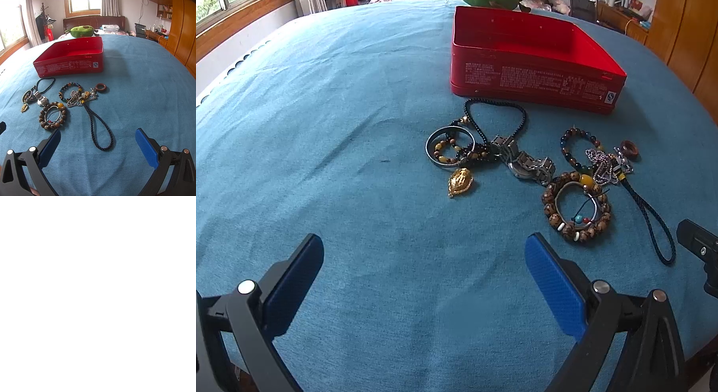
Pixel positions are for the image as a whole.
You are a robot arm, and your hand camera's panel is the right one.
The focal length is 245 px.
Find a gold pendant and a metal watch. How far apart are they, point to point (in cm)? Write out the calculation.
Gold pendant: pixel (460, 183), depth ≈ 21.1 cm
Metal watch: pixel (527, 161), depth ≈ 22.0 cm
Offset in the image plane ≈ 7.0 cm
Depth offset = 22.0 - 21.1 = 0.9 cm
Total distance = √(offset in the image plane² + depth offset²) = √(7.0² + 0.9²) = 7.1 cm
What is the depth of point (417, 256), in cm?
17.7
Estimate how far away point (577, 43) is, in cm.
36.6
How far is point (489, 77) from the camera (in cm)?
27.6
